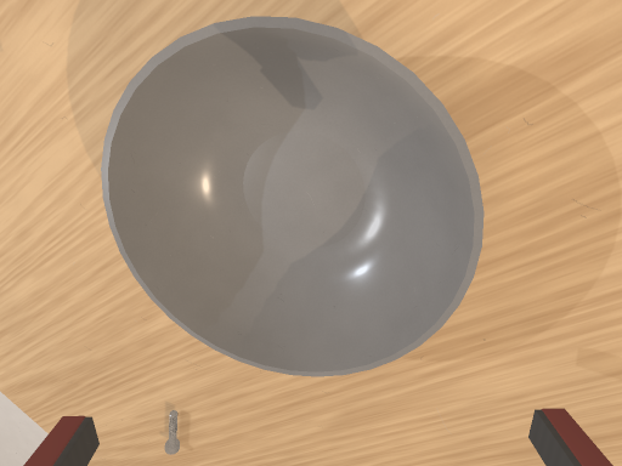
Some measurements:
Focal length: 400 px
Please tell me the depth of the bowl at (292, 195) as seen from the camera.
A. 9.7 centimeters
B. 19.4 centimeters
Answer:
B
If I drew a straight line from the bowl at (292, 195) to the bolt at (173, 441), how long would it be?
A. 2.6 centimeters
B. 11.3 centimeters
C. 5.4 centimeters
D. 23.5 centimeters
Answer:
D
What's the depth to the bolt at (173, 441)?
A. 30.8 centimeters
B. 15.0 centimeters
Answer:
A
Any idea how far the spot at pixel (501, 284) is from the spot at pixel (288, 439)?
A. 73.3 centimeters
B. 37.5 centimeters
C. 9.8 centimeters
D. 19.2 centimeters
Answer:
D
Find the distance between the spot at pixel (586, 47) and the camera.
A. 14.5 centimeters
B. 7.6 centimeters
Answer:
A
